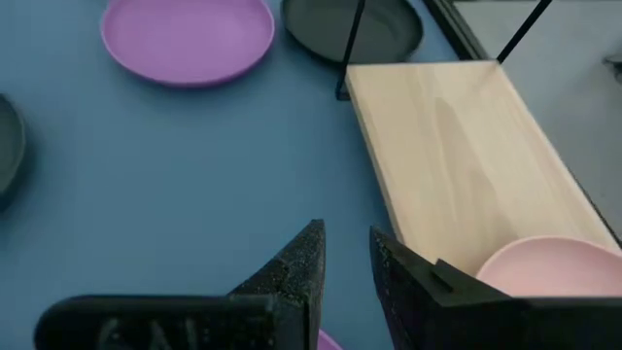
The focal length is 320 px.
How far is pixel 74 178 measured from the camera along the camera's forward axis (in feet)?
0.932

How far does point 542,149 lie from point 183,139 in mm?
358

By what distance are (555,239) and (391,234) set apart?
0.427 ft

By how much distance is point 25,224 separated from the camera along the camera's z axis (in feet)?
0.858

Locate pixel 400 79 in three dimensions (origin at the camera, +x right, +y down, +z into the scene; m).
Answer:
(0.094, -0.103, 0.333)

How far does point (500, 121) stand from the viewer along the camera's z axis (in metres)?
0.321

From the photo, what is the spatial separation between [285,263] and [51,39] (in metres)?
0.437

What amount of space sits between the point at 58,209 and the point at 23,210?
1.05 inches

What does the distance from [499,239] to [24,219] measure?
1.318 ft

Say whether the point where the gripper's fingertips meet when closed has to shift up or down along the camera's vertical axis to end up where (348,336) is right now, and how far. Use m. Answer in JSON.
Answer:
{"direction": "down", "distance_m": 0.113}

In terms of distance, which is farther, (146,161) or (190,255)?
(146,161)

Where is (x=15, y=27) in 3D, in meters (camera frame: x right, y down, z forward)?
(-0.333, -0.167, 0.350)

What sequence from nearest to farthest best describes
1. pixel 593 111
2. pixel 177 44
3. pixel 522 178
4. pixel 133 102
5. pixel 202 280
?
pixel 202 280 < pixel 522 178 < pixel 133 102 < pixel 177 44 < pixel 593 111

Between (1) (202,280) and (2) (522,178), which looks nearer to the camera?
(1) (202,280)

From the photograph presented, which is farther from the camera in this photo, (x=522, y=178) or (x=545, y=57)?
(x=545, y=57)

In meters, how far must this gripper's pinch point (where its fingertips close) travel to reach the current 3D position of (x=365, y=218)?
0.202

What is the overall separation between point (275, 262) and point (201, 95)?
0.313 meters

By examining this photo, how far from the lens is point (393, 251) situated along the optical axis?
8.1cm

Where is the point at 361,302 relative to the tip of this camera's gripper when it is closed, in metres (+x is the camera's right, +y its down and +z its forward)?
(0.031, 0.090, 0.160)

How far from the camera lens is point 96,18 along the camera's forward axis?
37.3 cm

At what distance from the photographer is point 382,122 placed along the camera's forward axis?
0.996ft

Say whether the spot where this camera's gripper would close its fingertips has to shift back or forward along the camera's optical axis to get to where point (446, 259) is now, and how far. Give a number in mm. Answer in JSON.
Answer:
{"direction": "forward", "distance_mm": 140}

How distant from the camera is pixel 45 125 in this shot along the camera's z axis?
303 mm

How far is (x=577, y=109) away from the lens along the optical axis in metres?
1.723

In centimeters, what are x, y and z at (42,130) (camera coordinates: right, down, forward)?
(-26.1, -4.4, 30.0)

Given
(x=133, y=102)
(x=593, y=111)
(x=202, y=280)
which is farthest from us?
(x=593, y=111)

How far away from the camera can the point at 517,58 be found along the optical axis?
185.0 cm
